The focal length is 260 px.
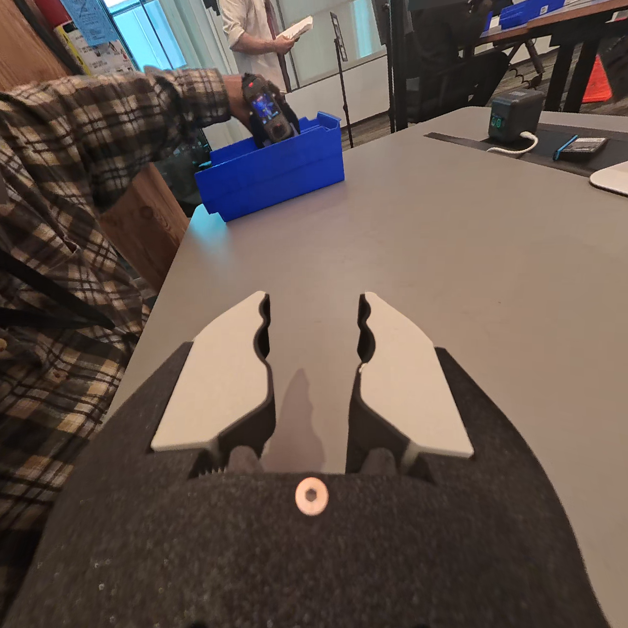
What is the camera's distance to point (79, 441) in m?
0.259

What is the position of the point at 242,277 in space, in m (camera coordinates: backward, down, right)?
(-0.369, -0.051, -0.100)

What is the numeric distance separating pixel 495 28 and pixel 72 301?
121.73 inches

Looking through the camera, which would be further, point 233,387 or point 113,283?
point 113,283

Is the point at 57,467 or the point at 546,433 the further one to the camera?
the point at 57,467

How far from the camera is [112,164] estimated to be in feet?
1.465

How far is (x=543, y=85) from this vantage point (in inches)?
128.48

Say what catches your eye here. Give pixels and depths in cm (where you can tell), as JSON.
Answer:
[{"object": "person", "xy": [261, 37], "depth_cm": 195.6}, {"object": "grey table", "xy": [442, 254], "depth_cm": 28.5}, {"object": "plaid sleeve", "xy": [102, 136], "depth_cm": 41.9}, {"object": "white cable", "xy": [535, 142]}, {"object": "small dark gadget", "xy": [581, 148], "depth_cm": 34.7}]

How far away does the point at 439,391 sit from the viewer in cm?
7.5

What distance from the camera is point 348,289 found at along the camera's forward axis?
11.29 inches

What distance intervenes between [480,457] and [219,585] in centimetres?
5.6

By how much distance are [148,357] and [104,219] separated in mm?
626

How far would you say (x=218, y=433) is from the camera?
0.063m

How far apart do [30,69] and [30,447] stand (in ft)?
2.392

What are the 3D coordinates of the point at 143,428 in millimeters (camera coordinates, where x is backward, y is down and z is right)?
(-64, 28, -41)

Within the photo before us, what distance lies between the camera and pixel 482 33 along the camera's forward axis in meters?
1.901

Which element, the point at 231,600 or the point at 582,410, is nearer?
the point at 231,600

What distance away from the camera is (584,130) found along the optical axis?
1.315 feet
